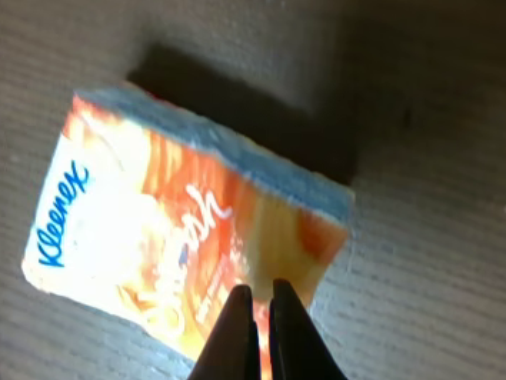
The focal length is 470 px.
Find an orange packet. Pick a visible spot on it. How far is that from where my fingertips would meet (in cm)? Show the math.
Where the fingertips would meet: at (250, 322), depth ≈ 9.5 cm
Orange packet: at (180, 216), depth ≈ 10.4 cm
Ahead = object depth - fingertip depth = 10.4 - 9.5 = 0.9 cm
Right of the fingertips ≈ -1.6 cm
Down from the fingertips ≈ -2.0 cm
Straight-line distance = √(ahead² + right² + down²) = √(0.9² + (-1.6)² + (-2.0)²) = 2.7 cm
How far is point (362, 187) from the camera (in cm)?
12.7
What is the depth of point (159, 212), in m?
0.105
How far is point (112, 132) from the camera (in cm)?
10.1
